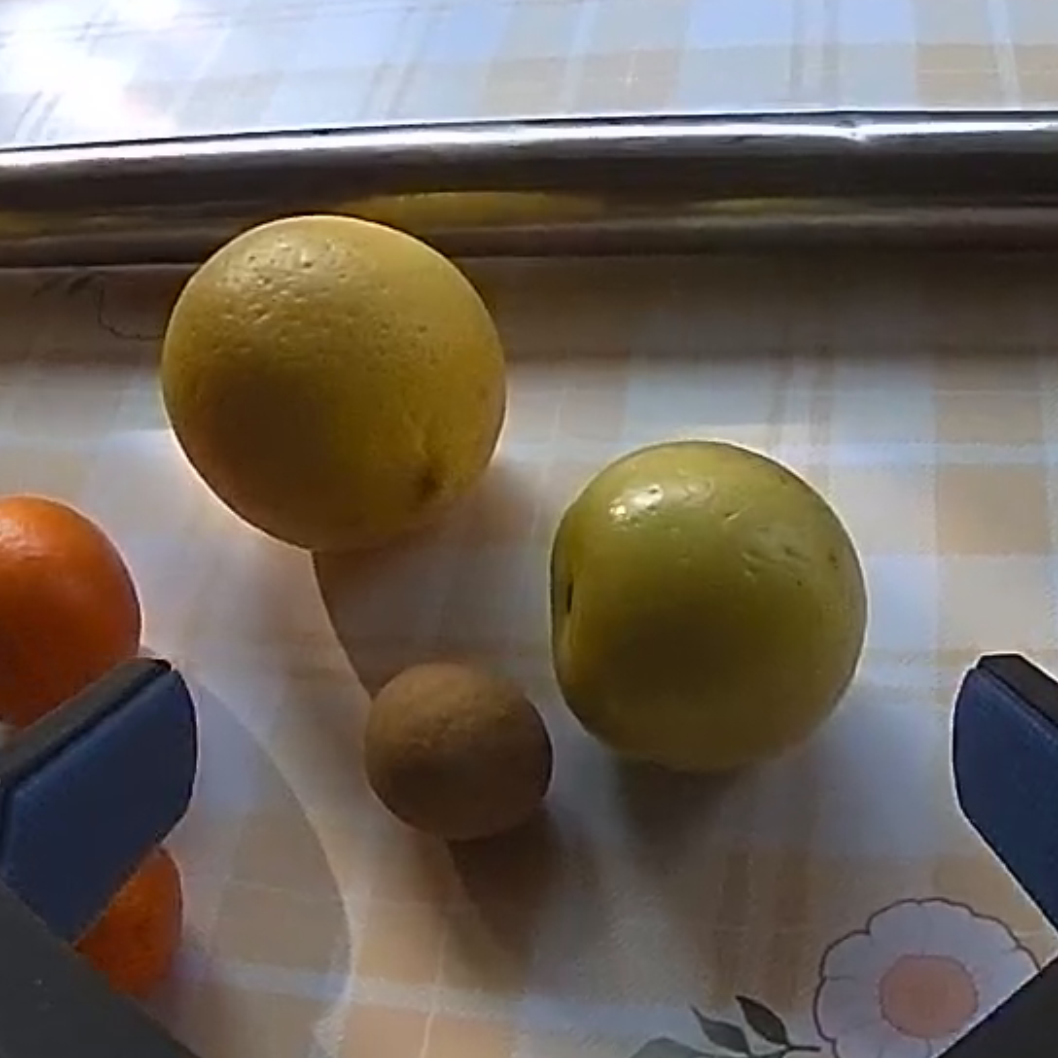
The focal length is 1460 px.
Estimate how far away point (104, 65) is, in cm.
40.0
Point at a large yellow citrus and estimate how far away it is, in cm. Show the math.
Pixel: (333, 382)
Edges: (221, 247), (447, 510)
Apparent size = sqrt((447 - 221)**2 + (510 - 247)**2) = 347 px
True size ~ 5.7 cm
Depth = focal length * true size / apparent size = 1460 * 5.7 / 347 = 24.0 cm
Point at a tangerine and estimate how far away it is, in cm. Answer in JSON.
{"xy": [37, 605], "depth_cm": 22.1}
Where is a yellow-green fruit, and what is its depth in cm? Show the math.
Pixel: (708, 605)
Edges: (707, 442), (707, 775)
Apparent size = 775 - 442 = 333 px
True size ~ 4.6 cm
Depth = focal length * true size / apparent size = 1460 * 4.6 / 333 = 20.2 cm
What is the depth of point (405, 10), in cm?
39.4
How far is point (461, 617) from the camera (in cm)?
24.2
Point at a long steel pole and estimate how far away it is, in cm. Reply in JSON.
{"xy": [563, 187], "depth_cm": 28.6}
